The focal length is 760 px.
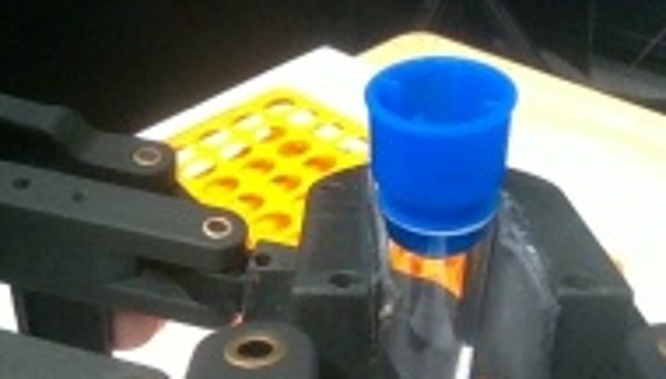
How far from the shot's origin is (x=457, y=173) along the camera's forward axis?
0.07 meters

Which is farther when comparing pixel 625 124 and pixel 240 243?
pixel 625 124

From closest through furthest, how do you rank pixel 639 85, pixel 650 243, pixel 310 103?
1. pixel 650 243
2. pixel 310 103
3. pixel 639 85

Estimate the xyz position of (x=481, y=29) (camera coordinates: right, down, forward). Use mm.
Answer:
(318, -339, 1613)

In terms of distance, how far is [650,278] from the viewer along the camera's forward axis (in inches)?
13.95

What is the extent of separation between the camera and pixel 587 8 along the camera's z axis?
1.48m

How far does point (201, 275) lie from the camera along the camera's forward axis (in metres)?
0.13

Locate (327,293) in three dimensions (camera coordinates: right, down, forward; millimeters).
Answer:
(0, 10, 73)

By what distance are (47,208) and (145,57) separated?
1.22 meters

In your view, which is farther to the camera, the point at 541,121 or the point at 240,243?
the point at 541,121

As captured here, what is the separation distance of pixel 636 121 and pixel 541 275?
0.47m

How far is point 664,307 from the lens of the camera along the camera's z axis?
33.8 cm

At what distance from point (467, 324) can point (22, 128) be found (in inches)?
3.56

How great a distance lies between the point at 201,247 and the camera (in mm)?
123

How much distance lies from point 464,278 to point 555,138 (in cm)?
43.7

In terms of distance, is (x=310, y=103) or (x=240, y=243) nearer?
(x=240, y=243)

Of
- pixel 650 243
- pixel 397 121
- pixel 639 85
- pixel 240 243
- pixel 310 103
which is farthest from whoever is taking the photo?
pixel 639 85

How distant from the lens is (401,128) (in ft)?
0.21

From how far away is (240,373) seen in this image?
6.6cm

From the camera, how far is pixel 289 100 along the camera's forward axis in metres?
0.45

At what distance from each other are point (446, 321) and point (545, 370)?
0.01 metres

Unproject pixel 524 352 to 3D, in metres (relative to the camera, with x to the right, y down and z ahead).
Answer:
(0.020, 0.017, 0.077)
